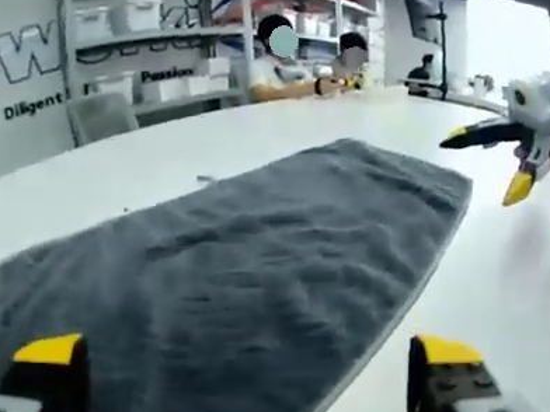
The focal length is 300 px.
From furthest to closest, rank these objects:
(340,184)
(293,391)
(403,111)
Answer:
(403,111)
(340,184)
(293,391)

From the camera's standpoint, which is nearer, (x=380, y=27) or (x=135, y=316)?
(x=135, y=316)

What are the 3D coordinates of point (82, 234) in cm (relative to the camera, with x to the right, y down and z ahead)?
(-23.7, 3.6, 30.6)

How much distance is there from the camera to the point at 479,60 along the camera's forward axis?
12.663 ft

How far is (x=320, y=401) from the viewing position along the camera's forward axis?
152mm

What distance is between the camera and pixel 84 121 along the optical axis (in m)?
1.270

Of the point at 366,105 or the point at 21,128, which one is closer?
the point at 366,105

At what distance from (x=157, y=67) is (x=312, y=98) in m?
1.844

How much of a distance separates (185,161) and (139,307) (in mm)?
385

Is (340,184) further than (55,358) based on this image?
Yes

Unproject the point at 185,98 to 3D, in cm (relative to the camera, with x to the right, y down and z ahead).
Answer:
(-68.4, -83.4, 210.5)

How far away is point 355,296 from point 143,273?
0.628ft

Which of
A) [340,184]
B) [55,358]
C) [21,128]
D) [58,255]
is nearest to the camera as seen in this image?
[55,358]

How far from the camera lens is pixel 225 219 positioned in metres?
0.339

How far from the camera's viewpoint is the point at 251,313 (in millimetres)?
216

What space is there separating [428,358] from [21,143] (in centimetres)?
265.6

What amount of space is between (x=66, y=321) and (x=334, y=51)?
14.456 feet

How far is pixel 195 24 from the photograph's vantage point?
252.6cm

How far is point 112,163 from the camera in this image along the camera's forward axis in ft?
1.927

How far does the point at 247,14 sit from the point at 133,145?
2098 mm

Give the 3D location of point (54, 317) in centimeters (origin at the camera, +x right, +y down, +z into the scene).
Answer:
(-19.1, 9.8, 19.0)

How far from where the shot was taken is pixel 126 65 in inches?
85.36

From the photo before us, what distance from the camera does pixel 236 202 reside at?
14.90 inches
